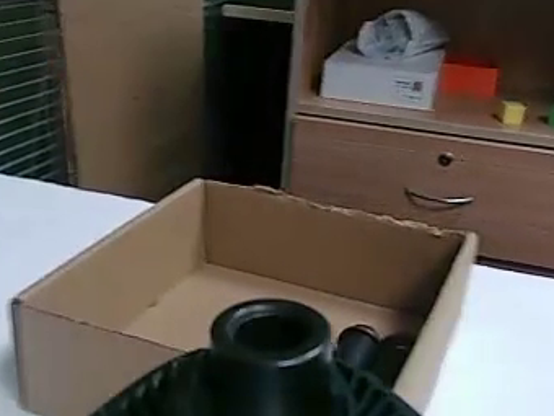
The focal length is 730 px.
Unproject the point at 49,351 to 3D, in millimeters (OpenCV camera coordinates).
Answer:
(-100, 63, 320)

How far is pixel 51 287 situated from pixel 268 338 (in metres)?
0.227

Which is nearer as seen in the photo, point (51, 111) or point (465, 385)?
point (465, 385)

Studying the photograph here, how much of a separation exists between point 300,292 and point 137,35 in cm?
136.2

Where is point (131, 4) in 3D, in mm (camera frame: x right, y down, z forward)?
(-323, -449, 1682)

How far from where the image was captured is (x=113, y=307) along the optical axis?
39.8 centimetres

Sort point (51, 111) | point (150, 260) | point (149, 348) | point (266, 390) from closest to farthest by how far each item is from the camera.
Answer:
point (266, 390), point (149, 348), point (150, 260), point (51, 111)

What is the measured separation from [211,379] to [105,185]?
1.589 metres

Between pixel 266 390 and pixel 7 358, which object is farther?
pixel 7 358

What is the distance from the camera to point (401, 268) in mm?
457

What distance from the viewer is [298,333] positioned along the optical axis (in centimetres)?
13.1

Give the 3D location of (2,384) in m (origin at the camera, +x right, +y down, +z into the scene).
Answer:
(-0.135, 0.087, 0.359)

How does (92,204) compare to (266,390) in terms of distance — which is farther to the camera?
(92,204)

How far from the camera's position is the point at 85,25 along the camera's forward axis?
1539 millimetres

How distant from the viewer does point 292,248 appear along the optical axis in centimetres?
47.7

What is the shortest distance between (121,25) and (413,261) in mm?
1351

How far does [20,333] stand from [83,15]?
1314mm

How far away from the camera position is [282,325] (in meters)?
0.132

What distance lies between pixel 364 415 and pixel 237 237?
0.380 metres

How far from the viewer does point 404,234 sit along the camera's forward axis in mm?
446

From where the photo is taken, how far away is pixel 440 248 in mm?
443

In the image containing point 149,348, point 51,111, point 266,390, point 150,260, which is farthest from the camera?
point 51,111

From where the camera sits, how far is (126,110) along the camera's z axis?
1718 mm
